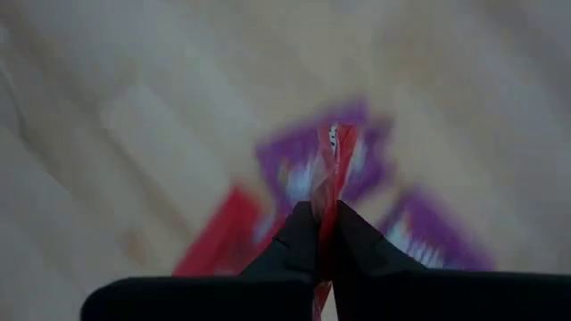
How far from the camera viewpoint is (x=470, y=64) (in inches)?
7.94

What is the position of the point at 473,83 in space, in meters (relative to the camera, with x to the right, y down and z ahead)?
(0.130, -0.056, 0.202)

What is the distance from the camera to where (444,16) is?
200 millimetres

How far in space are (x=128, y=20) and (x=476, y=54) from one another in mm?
245

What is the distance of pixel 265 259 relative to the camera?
0.06 metres

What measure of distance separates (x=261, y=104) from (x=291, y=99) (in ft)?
0.07

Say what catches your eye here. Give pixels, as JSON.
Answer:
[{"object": "thin red shiny candy packet", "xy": [333, 169]}]

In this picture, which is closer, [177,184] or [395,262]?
[395,262]

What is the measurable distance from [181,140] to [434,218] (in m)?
0.19

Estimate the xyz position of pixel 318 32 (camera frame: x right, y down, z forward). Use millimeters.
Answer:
(22, -91, 202)

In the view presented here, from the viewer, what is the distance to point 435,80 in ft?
0.66

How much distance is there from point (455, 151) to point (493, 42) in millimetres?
80

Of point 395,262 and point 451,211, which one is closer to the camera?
point 395,262

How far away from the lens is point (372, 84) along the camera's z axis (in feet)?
0.67

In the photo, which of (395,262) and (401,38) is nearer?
(395,262)

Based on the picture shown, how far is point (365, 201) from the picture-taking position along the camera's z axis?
20.7 cm

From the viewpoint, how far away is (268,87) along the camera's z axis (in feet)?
0.67

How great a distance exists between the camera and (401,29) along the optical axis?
0.660ft
